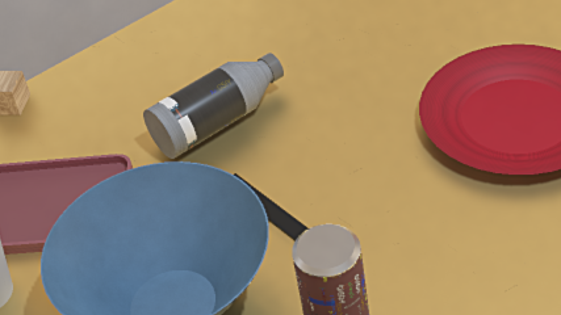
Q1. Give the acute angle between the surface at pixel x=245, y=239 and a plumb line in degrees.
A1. 36

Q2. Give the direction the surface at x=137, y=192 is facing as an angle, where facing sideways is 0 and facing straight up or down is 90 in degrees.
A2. 33

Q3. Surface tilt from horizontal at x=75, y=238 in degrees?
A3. 57

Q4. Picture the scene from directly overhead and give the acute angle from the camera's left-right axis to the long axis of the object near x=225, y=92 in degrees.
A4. 38

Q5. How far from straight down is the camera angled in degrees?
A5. 47

